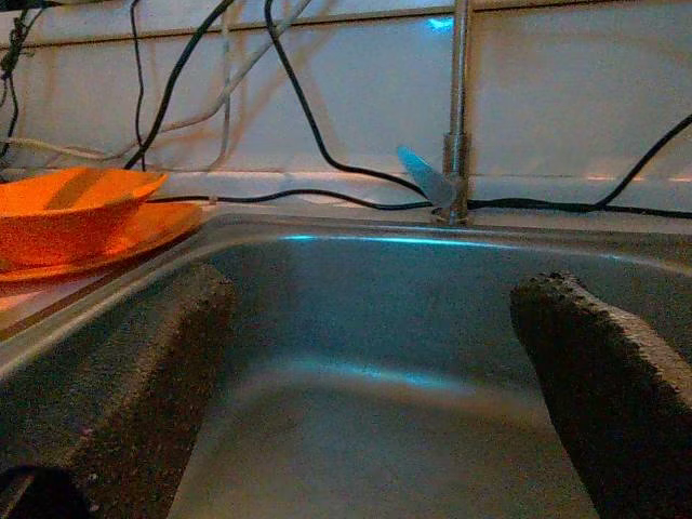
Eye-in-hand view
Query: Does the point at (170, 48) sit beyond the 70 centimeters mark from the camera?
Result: No.
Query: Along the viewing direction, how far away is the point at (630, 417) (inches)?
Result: Approx. 2.6 inches.
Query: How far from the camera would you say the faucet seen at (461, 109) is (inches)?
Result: Approx. 15.7 inches.
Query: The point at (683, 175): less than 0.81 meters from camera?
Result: Yes.
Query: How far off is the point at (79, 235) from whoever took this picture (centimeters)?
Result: Approx. 35.6 centimeters.
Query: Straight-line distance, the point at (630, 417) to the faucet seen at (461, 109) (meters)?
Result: Approx. 0.373 meters.
